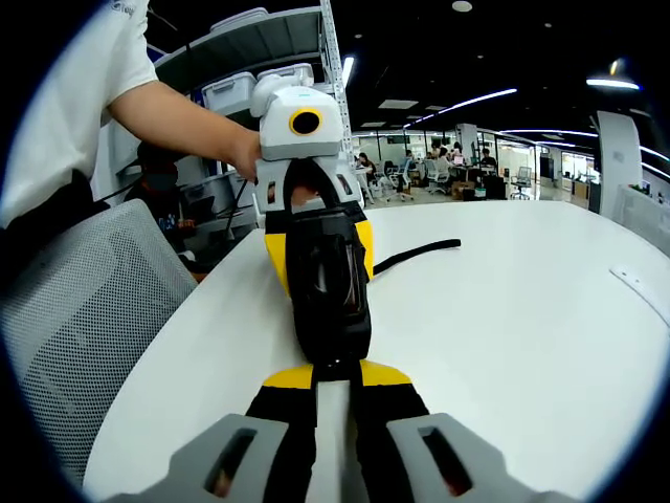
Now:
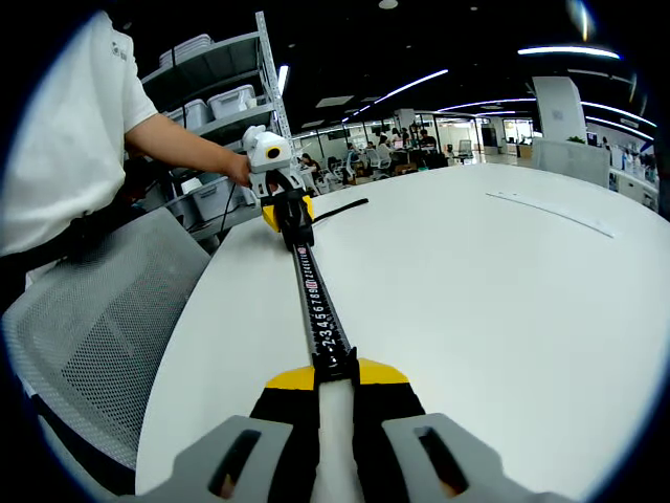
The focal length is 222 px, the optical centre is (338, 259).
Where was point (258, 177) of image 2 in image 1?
[271, 169]
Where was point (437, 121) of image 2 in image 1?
[497, 142]
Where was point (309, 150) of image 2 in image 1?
[367, 150]
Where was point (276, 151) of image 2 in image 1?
[312, 119]
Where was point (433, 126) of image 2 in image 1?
[494, 147]
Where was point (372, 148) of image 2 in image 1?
[430, 159]
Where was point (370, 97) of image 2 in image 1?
[434, 106]
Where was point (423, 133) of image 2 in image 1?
[485, 153]
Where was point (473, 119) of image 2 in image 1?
[533, 147]
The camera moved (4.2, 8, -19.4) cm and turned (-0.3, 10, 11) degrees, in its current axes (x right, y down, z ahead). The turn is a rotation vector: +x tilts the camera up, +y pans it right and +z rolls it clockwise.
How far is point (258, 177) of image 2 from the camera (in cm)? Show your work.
Match in image 1: (271, 169)
Lens distortion: too large to triangulate
Depth by eye ≈ 35.4 cm
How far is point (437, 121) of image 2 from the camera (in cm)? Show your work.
Match in image 1: (497, 142)
Lens distortion: too large to triangulate
Depth by eye ≈ 479.1 cm
